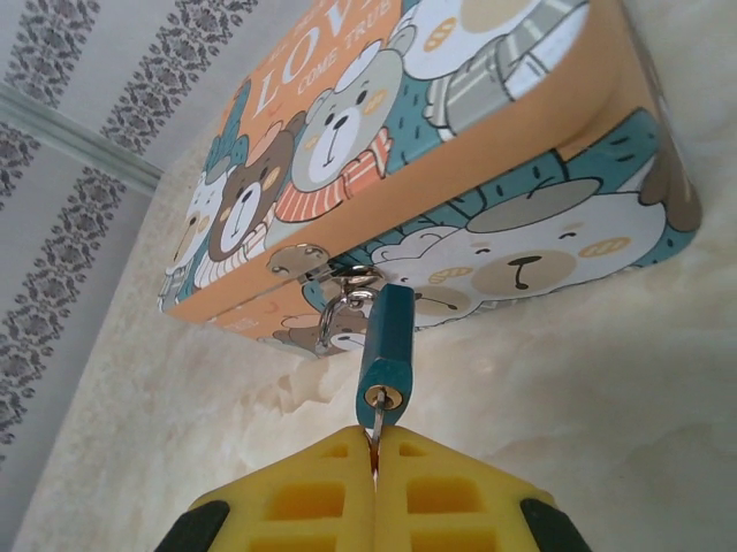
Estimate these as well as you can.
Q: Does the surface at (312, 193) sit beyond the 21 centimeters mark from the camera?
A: no
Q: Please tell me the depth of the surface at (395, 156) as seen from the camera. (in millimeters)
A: 93 millimeters
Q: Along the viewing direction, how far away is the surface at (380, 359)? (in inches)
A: 3.6 inches
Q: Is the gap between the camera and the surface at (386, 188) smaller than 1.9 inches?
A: no
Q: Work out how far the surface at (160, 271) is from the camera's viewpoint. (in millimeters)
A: 502 millimeters
